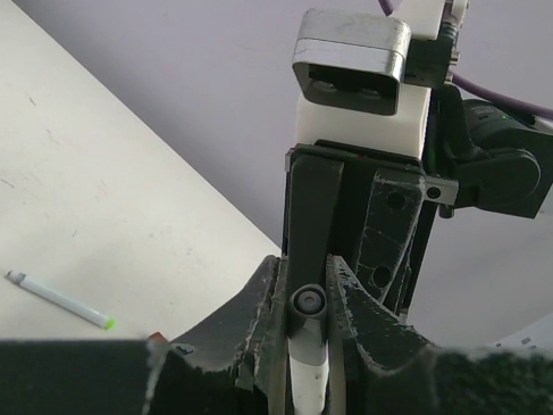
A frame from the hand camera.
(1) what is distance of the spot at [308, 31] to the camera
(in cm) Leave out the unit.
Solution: 16.4
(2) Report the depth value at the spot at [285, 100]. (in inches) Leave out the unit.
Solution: 25.8
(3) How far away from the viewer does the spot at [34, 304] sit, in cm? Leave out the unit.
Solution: 33.1
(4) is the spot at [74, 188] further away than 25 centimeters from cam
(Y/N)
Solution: Y
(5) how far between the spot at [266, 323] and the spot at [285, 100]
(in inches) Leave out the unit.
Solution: 23.4
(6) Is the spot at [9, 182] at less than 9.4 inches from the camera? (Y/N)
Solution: N
